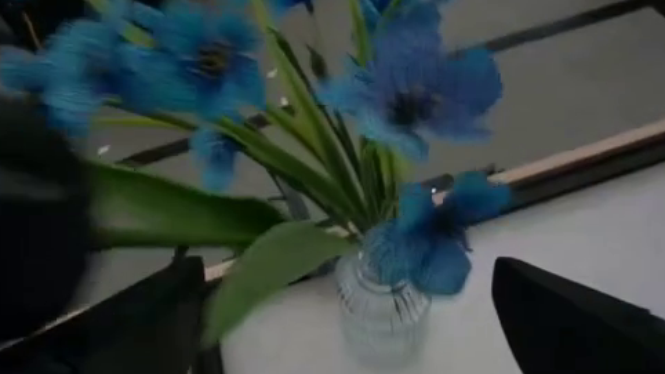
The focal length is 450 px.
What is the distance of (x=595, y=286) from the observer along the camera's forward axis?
342mm

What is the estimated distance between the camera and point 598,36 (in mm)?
1760

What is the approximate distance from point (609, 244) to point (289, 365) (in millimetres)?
269

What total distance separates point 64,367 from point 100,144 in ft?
6.200

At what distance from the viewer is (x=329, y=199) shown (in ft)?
0.658

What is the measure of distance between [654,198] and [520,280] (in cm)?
36.5

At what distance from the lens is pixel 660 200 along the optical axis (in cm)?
37.8

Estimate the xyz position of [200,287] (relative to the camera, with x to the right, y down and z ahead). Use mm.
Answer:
(-30, 23, 99)

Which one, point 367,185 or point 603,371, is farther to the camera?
point 367,185

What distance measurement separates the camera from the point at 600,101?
1.577 meters

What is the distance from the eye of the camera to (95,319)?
6.9 centimetres

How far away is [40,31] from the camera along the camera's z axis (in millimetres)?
1833

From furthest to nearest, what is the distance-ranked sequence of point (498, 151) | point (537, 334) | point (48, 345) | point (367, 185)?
point (498, 151)
point (367, 185)
point (537, 334)
point (48, 345)

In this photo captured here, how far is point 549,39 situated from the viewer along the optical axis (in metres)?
1.787

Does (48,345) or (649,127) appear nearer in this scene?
(48,345)

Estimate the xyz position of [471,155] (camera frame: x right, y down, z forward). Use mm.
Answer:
(460, -105, 1516)
